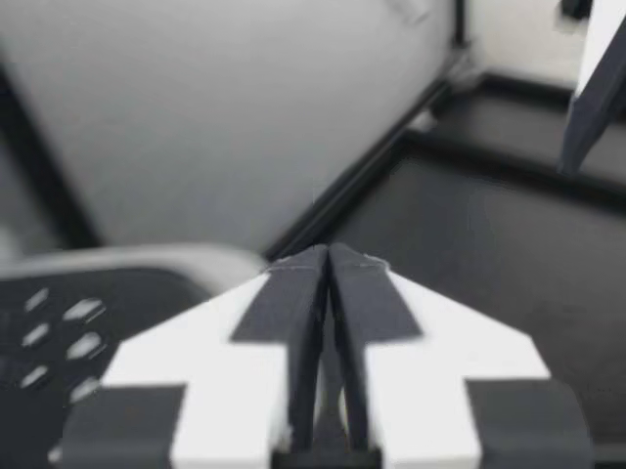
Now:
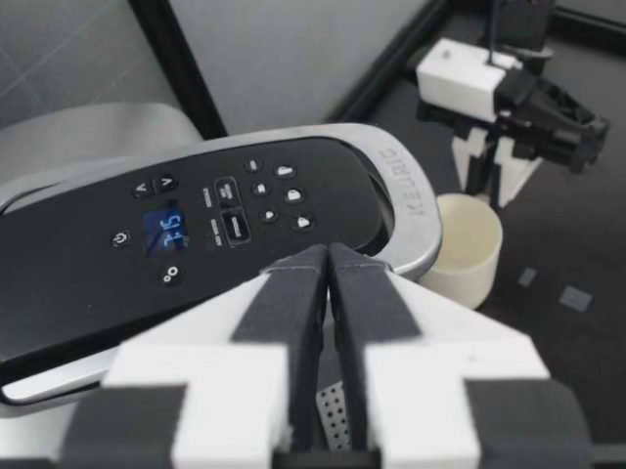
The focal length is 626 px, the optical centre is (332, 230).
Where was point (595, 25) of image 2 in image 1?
[548, 168]
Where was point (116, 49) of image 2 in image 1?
out of view
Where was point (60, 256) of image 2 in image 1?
out of view
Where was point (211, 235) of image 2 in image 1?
out of view
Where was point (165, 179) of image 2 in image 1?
out of view
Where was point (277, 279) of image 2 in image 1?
on the gripper
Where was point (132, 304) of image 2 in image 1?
out of view
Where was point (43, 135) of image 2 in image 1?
out of view
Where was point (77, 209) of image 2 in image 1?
out of view
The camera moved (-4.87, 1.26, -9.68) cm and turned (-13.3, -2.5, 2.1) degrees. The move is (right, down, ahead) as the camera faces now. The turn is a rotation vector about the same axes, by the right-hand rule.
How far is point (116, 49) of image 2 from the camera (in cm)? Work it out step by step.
In image 1: out of view, so can't triangulate
Depth by eye ≈ 43.4 cm
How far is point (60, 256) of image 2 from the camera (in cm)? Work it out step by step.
In image 1: out of view, so can't triangulate
Depth by eye ≈ 26.9 cm
